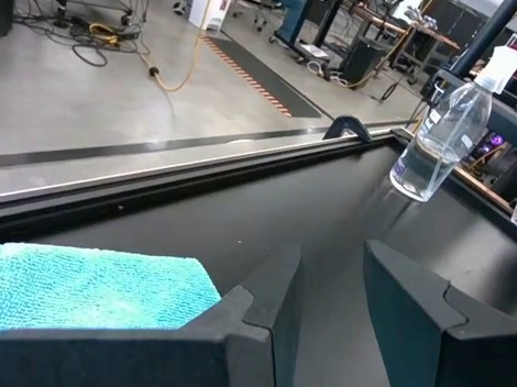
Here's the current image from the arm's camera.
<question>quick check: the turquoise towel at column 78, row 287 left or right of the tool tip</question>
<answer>left</answer>
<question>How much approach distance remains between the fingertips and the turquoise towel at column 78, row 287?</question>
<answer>roughly 2.3 inches</answer>
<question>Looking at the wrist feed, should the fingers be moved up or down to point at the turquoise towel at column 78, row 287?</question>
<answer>down</answer>
